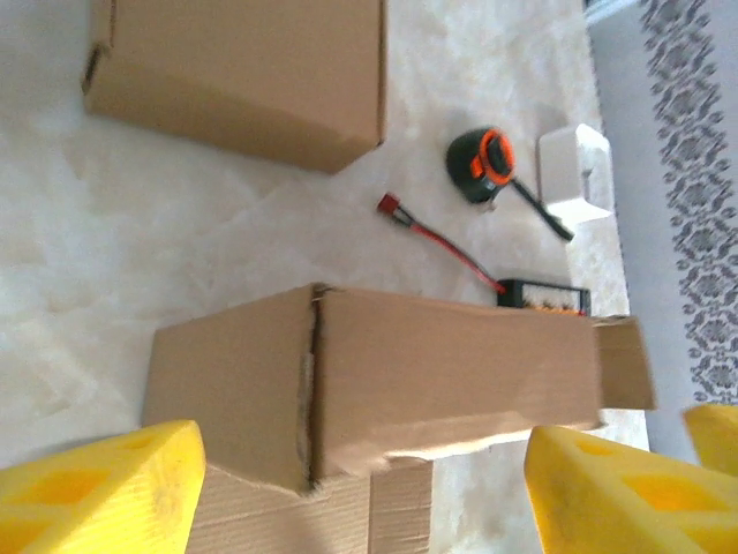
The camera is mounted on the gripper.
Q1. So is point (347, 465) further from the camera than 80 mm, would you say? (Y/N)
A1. Y

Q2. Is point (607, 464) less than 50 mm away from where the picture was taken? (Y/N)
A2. N

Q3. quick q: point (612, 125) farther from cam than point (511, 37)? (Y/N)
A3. Y

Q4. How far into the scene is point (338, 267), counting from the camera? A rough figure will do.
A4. roughly 305 mm

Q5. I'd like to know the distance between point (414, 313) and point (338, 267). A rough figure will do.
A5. roughly 174 mm

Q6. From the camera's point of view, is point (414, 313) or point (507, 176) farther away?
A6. point (507, 176)

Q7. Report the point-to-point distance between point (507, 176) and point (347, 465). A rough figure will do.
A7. roughly 321 mm

